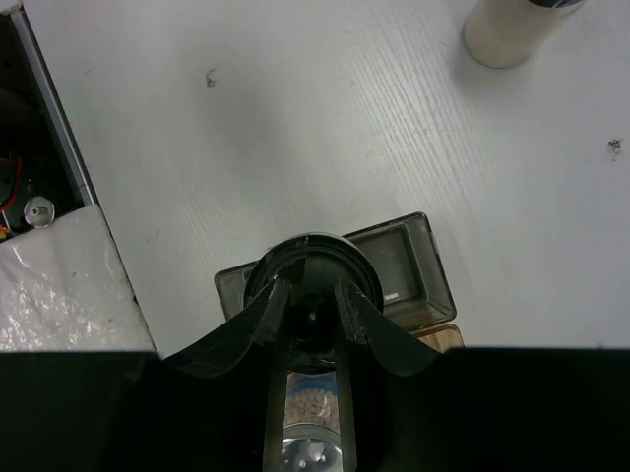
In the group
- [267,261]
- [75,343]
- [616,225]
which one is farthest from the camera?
[75,343]

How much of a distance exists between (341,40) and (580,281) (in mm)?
293

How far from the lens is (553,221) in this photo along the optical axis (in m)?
0.327

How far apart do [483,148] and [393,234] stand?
0.107 m

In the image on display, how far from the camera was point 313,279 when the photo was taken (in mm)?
158

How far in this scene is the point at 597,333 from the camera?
0.324 m

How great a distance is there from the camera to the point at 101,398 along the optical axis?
31 millimetres

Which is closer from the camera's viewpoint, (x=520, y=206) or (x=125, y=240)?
(x=520, y=206)

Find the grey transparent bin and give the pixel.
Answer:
[418,249]

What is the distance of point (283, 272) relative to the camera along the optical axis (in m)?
0.163

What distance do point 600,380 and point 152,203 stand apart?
36.3 cm

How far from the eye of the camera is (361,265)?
0.166 metres

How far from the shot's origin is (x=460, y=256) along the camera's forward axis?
332mm

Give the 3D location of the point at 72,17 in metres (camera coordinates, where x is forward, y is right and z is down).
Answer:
(0.357, -0.223, -0.202)

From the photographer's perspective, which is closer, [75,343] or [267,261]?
[267,261]

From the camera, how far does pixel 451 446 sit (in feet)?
0.093

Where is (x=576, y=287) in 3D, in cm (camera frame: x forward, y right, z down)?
(32.5, 22.5, 4.5)

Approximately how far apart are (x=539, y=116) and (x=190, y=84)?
0.308 metres
